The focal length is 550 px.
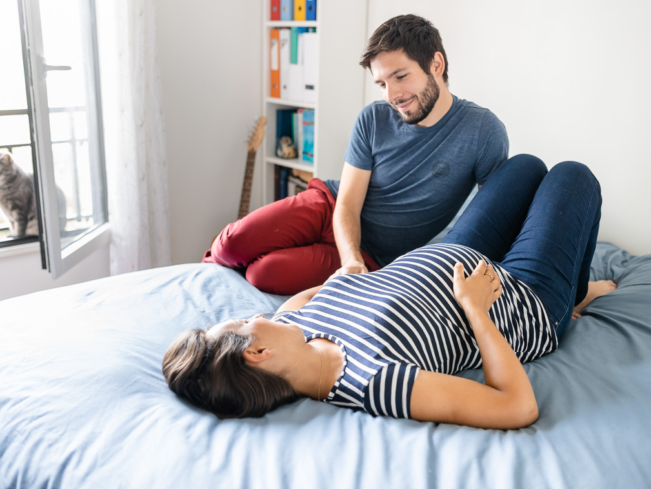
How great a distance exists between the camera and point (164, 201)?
2466 millimetres

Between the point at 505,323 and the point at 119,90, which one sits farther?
the point at 119,90

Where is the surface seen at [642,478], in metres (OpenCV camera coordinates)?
(0.46, 0.34, 0.80)

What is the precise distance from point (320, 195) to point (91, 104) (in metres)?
1.11

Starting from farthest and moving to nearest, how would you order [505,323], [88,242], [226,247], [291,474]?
1. [88,242]
2. [226,247]
3. [505,323]
4. [291,474]

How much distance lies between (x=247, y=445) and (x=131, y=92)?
1775 mm

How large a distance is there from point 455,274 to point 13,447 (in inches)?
33.6

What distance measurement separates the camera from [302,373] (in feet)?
3.22

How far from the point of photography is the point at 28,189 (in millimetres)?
2293

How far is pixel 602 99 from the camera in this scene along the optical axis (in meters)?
1.95

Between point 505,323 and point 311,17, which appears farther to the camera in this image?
point 311,17

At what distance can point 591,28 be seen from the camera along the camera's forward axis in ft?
6.31

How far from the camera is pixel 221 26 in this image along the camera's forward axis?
8.65ft

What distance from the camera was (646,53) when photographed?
1.82m

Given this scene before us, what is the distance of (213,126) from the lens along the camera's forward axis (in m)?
2.75

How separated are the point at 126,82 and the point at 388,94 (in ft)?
3.73

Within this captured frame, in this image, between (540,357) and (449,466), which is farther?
(540,357)

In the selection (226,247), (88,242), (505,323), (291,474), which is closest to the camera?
(291,474)

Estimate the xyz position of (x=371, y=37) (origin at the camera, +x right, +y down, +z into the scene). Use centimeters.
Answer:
(14, -61, 162)

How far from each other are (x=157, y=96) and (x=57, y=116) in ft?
1.47

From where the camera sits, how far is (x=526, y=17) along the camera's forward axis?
6.81ft

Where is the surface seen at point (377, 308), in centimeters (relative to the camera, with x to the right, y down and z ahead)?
(10, 12, 102)

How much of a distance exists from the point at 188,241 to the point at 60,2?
1242 mm
